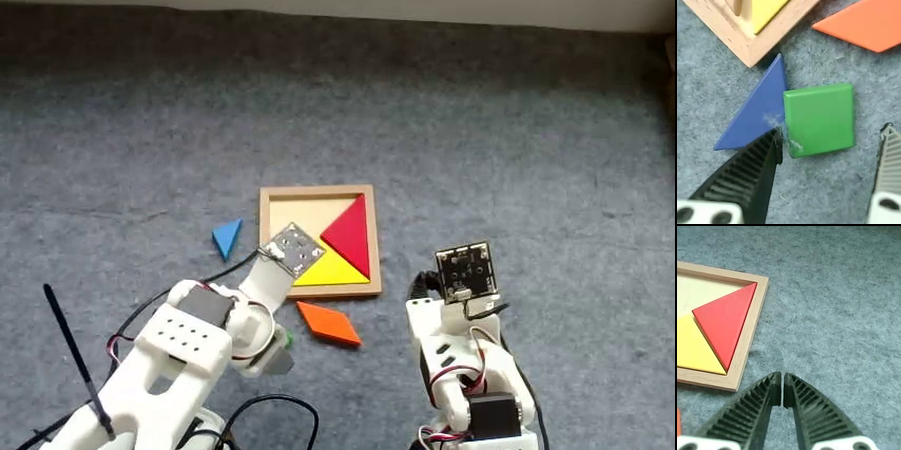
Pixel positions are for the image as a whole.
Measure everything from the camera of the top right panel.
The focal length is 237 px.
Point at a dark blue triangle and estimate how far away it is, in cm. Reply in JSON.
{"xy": [759, 111], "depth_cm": 12.7}
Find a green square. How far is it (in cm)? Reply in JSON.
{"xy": [819, 119], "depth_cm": 12.1}
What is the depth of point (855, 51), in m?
0.123
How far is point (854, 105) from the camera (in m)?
0.130
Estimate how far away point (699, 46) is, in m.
0.128
